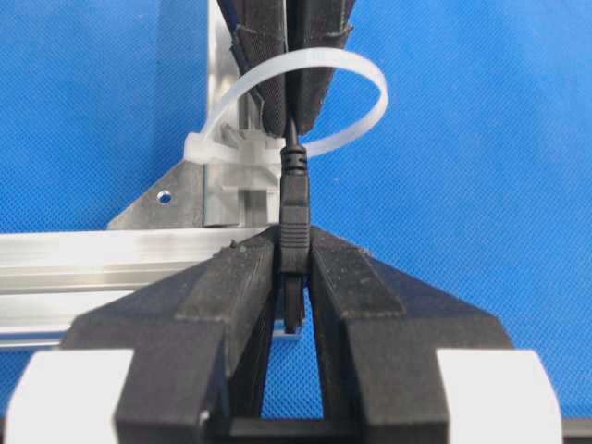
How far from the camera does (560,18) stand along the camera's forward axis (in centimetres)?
25.1

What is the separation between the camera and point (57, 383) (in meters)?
0.07

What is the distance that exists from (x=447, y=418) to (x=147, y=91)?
0.639 feet

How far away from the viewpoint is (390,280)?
98 mm

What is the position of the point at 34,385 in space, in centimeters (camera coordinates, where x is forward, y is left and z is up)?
(6.5, 2.8, -1.9)

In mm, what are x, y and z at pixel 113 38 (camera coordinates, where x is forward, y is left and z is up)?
(237, 70, 72)

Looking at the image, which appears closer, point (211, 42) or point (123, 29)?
point (211, 42)

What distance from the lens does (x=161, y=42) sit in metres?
0.24

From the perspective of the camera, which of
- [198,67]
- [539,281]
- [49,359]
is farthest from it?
[198,67]

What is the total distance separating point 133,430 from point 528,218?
0.612 ft

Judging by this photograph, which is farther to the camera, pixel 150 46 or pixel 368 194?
pixel 150 46

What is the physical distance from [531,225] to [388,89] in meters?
0.07

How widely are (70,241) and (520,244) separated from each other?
0.496ft

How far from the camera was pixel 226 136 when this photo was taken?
0.18m

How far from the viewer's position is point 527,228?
0.21m

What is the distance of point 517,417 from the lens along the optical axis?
2.40 inches

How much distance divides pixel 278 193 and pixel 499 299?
0.09 meters

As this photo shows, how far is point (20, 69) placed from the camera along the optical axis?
0.754ft

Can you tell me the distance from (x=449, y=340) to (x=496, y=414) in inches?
0.44

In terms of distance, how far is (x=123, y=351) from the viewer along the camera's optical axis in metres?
0.07

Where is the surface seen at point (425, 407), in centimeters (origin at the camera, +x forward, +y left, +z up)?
(6.2, -1.5, -2.0)

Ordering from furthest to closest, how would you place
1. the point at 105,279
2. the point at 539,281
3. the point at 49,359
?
the point at 539,281 → the point at 105,279 → the point at 49,359

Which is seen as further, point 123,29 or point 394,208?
point 123,29
